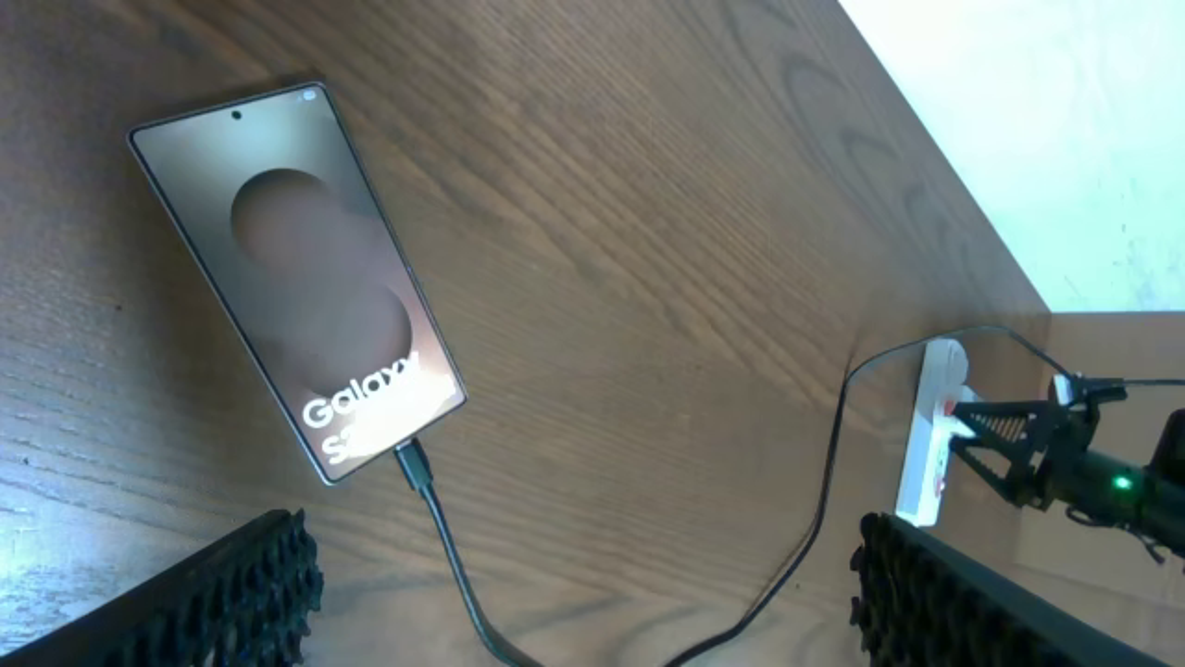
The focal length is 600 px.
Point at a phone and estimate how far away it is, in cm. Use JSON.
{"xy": [252, 167], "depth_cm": 24.2}
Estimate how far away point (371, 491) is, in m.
0.286
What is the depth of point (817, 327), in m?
0.539
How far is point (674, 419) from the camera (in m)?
0.421
